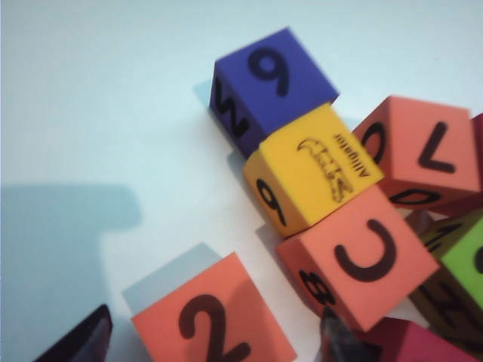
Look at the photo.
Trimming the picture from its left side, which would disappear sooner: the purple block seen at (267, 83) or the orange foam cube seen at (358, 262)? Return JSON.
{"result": "the purple block"}
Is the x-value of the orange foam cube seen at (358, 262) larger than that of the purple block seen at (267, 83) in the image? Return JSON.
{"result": "yes"}
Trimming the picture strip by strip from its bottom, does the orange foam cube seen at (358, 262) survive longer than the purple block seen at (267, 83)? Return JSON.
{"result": "no"}
